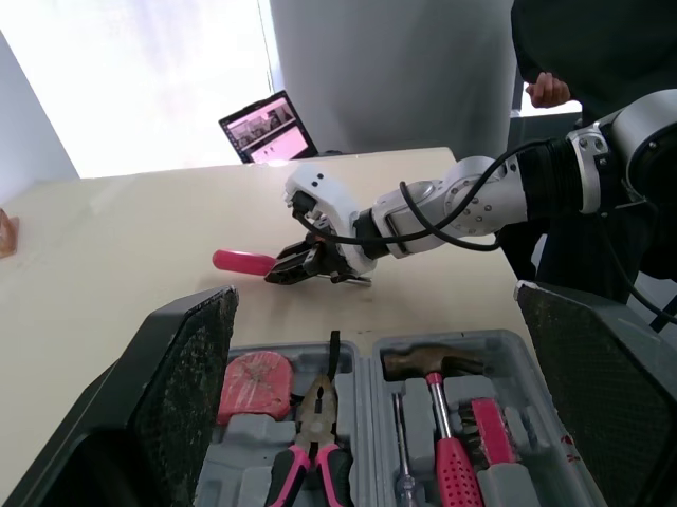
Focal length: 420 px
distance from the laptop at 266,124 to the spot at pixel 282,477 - 97cm.
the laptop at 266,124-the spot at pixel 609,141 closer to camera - The spot at pixel 609,141.
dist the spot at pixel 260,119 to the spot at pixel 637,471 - 111cm.
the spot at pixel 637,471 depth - 6cm.
